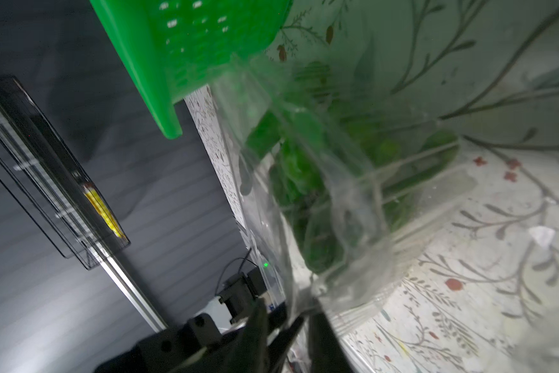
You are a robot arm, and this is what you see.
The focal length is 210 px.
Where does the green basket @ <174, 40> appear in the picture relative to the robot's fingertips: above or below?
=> above
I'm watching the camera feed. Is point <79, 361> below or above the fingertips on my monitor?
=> below
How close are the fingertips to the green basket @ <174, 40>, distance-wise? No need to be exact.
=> 124 mm
